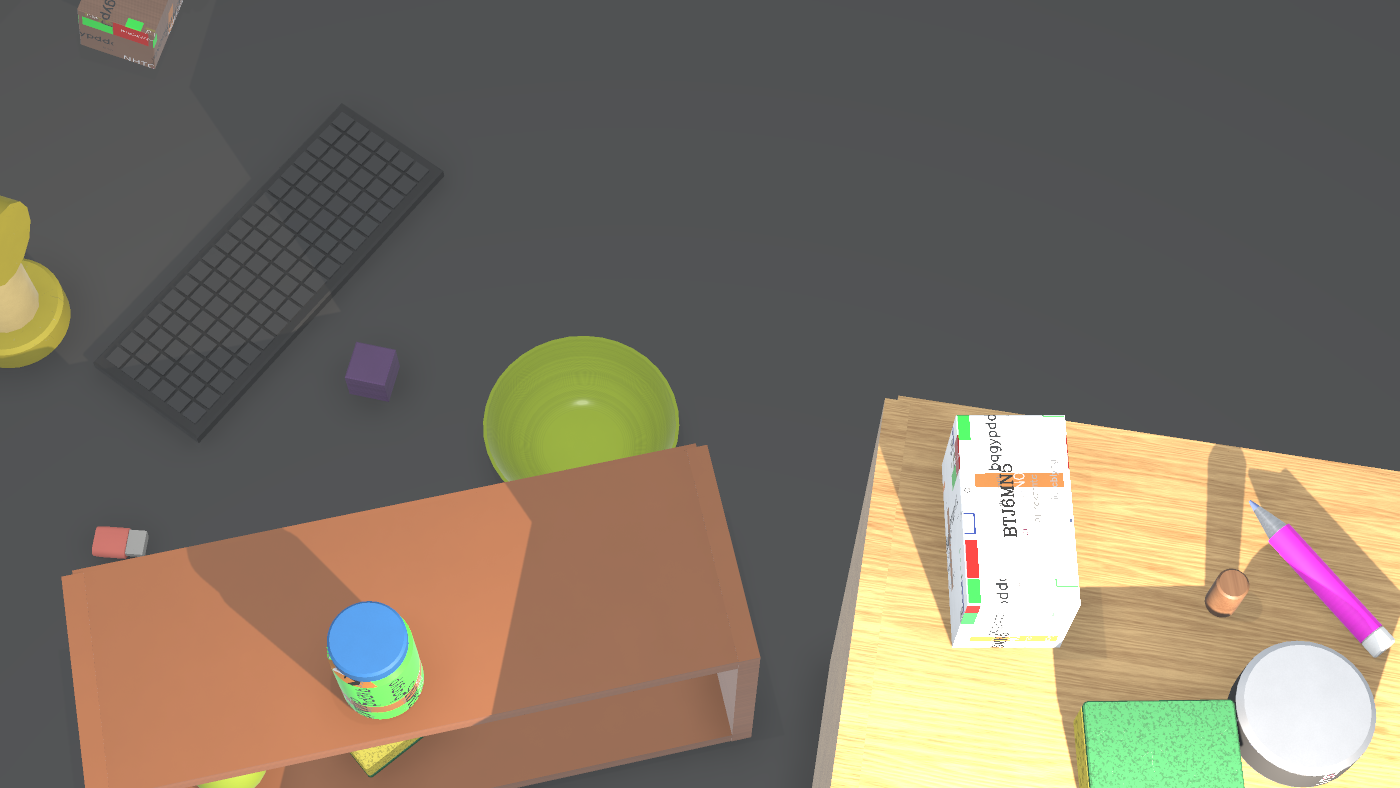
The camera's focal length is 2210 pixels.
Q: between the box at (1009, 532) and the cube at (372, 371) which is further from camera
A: the cube
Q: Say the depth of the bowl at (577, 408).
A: about 6.8 ft
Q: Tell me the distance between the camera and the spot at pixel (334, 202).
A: about 7.0 ft
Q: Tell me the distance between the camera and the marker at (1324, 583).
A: about 4.6 ft
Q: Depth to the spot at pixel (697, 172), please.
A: about 7.1 ft
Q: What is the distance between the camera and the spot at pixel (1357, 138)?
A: about 7.2 ft
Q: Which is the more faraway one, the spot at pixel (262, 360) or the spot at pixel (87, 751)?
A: the spot at pixel (262, 360)
